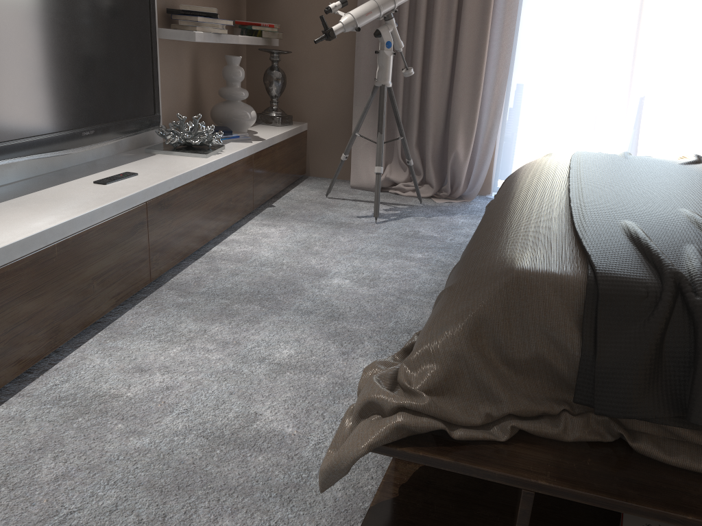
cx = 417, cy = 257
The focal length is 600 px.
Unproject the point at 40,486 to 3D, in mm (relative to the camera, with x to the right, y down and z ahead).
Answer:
(-802, 488, 1281)

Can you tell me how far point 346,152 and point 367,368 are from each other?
2.60 metres

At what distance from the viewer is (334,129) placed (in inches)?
171

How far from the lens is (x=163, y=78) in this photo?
3.12 metres

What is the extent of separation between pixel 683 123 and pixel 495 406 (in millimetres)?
3552

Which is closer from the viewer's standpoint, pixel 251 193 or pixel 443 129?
pixel 251 193

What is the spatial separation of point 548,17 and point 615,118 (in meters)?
0.83

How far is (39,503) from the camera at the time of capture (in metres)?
1.24

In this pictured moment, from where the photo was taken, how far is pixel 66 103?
2110mm

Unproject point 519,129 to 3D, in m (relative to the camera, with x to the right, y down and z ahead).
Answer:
(0.70, -0.88, 4.15)

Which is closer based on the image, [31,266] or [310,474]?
[310,474]

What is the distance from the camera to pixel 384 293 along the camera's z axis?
2.46 metres

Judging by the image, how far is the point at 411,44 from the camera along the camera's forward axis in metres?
4.02

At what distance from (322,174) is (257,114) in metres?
0.66

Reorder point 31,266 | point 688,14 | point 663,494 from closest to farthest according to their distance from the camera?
point 663,494 < point 31,266 < point 688,14

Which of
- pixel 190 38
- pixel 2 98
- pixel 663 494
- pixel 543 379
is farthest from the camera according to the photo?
pixel 190 38

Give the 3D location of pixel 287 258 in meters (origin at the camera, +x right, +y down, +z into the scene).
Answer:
(-0.59, 0.01, 2.75)

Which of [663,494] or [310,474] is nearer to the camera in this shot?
[663,494]

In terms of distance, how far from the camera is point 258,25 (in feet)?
12.7

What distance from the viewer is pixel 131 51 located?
2468 mm

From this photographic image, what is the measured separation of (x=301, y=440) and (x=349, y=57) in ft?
10.6

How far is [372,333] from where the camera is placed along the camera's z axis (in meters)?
2.11

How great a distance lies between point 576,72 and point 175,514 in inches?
143
